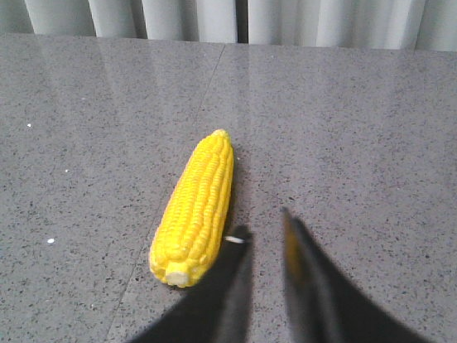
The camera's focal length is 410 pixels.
The breadth of the corn at (186,242) is about 1.9 inches.
The estimated depth of the corn at (186,242) from the camera is 11.4 inches.
